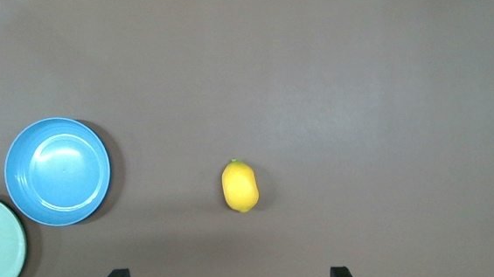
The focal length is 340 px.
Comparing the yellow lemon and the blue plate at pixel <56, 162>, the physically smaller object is the yellow lemon.
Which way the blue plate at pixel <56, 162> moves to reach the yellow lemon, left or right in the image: right.
